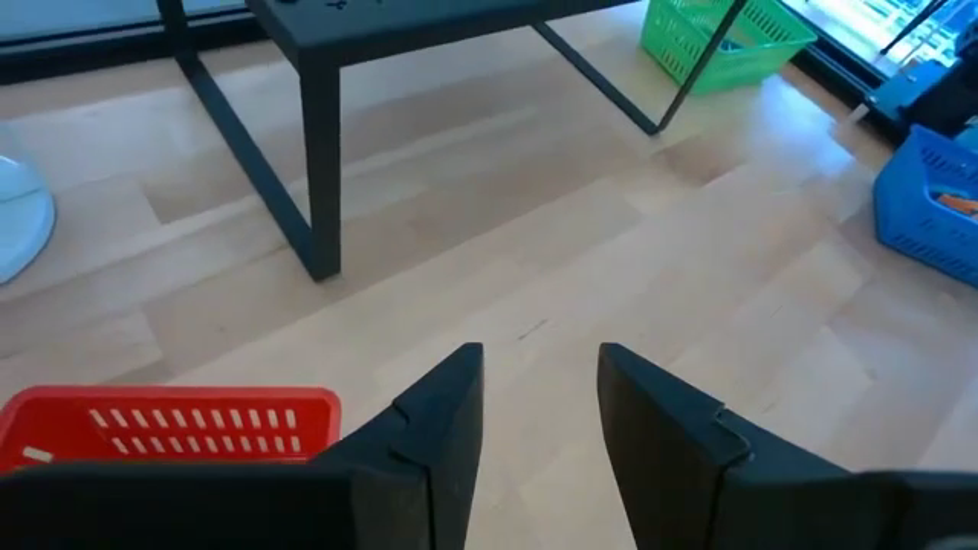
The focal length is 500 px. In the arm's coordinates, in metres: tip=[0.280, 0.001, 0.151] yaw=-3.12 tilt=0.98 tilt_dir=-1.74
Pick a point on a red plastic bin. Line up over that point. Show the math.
Red plastic bin: at (66, 422)
Going straight down, the gripper lands at: (424, 503)
Error right in the image ≈ -0.144 m
Error up in the image ≈ 0.013 m
Image right, in the arm's axes = (cos(yaw), sin(yaw)) = (cos(-3.12), sin(-3.12)) = (-1.000, -0.022)
Image up, in the arm's axes = (-sin(yaw), cos(yaw)) = (0.022, -1.000)
Move = error right × image right + error up × image up = -0.144 × (-1.000, -0.022) + 0.013 × (0.022, -1.000) = (0.144, -0.010) m
Goal = tip + move = (0.280, 0.001) + (0.144, -0.010) = (0.424, -0.009) m
Distance to move = √(0.144² + (-0.010)²) = 0.144 m
Lined up already (within 0.02 m)? 0.144 ≥ 0.02, so no
